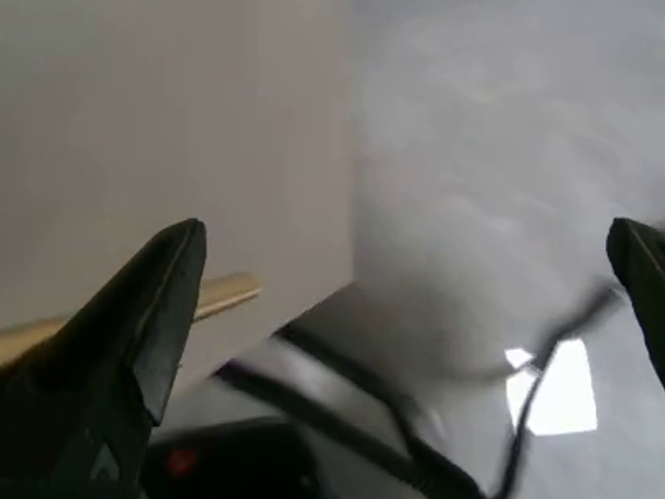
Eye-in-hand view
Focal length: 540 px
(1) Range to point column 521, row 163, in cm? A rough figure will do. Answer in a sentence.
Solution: The distance between the lens and point column 521, row 163 is 72 cm.
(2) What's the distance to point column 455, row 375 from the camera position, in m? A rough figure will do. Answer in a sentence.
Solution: The camera is separated from point column 455, row 375 by 0.78 m.
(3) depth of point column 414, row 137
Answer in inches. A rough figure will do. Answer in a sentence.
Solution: Point column 414, row 137 sits 29 in from the camera.
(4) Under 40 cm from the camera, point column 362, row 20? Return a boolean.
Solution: false
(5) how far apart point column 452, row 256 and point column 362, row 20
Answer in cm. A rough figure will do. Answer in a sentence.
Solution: The distance separating point column 452, row 256 and point column 362, row 20 is roughly 35 cm.
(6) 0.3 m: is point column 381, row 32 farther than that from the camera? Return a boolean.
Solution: true
